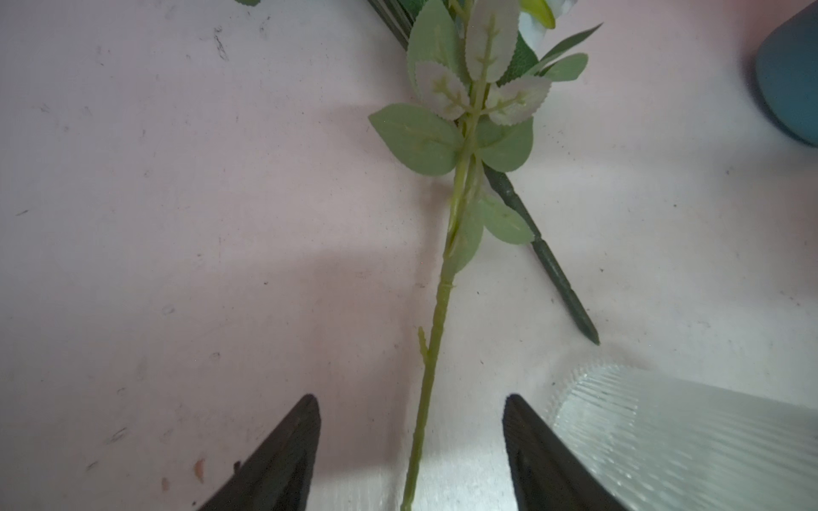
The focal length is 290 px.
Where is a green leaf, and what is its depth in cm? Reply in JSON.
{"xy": [424, 141], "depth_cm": 12.1}
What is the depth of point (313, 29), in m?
0.17
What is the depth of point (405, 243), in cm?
14.9
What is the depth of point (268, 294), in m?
0.13
